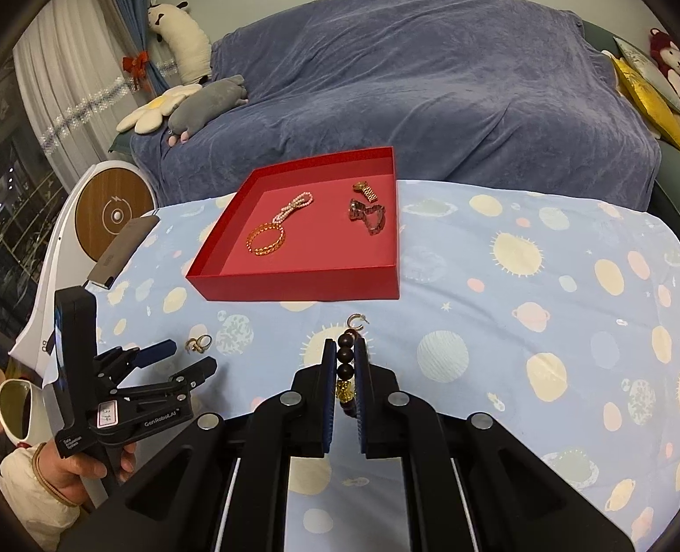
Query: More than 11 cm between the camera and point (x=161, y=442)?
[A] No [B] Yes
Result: B
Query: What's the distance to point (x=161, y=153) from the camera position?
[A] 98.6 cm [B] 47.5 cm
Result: A
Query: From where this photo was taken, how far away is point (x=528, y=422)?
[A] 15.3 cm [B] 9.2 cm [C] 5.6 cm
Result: A
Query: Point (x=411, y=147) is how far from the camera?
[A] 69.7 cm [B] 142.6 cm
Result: A
